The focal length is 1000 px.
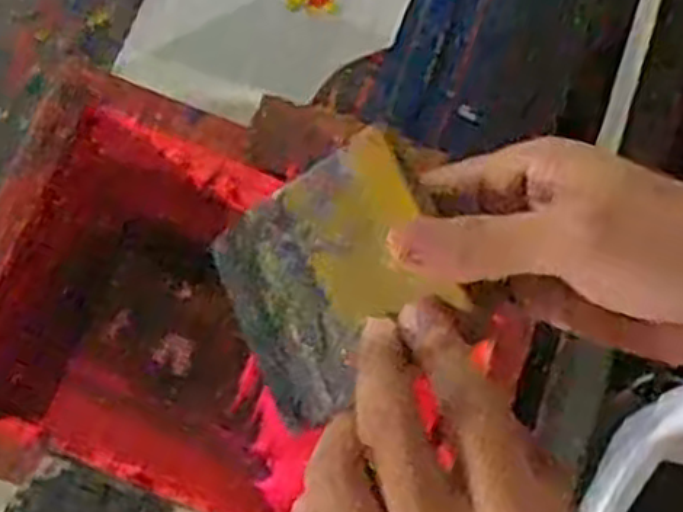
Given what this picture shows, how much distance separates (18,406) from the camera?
46.8 centimetres

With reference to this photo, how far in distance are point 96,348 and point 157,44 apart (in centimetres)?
18.6

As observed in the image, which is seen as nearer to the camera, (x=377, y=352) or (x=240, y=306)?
(x=377, y=352)

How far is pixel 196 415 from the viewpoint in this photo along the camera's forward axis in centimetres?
49.8

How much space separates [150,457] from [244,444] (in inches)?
1.87

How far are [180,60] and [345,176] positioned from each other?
0.236 meters

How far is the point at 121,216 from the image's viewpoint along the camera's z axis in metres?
0.505

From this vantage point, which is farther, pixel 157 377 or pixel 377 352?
pixel 157 377

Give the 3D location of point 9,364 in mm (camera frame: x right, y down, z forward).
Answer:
(-160, 52, 473)

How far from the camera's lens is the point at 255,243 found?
0.391m

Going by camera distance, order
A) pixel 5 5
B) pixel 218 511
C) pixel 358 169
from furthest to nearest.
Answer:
pixel 5 5, pixel 218 511, pixel 358 169

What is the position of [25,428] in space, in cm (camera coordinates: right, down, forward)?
(-15.1, 8.2, 46.6)

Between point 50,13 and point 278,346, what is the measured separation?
0.288 meters

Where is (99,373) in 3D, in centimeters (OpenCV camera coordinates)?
(-12.1, 5.8, 49.1)

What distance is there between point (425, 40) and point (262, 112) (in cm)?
14.5

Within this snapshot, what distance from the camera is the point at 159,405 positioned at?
1.624 feet

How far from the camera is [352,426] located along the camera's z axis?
31.1cm

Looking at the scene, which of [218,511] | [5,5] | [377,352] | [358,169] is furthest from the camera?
[5,5]

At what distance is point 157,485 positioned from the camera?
474 millimetres

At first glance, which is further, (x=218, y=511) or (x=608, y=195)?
(x=218, y=511)

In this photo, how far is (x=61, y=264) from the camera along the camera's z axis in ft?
1.617

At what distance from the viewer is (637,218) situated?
0.339 m

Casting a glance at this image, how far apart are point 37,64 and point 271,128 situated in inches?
6.20
